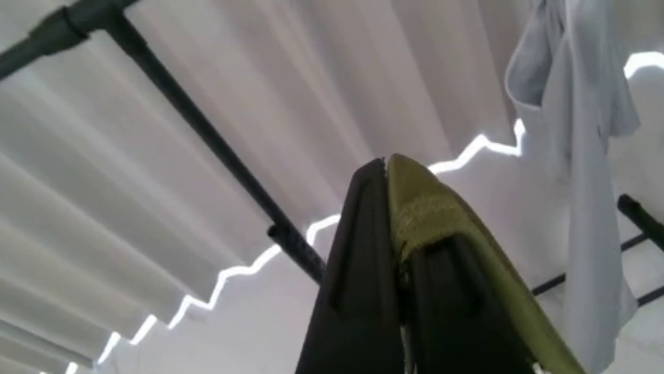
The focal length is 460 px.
depth check: pixel (x=60, y=310) vs pixel (x=13, y=145), which is farther
pixel (x=60, y=310)
Determine whether pixel (x=27, y=301) is positioned farther from the camera than pixel (x=632, y=369). Yes or no?
yes
How far away from the viewer does pixel (x=324, y=129) sit?
Estimated at 1.39 metres.
What's the depth of pixel (x=271, y=95) in this frame?
Maybe 1.27 metres.
Give the depth of pixel (x=525, y=183) relative to the camera.
The camera is 1.41 metres from pixel (x=525, y=183).
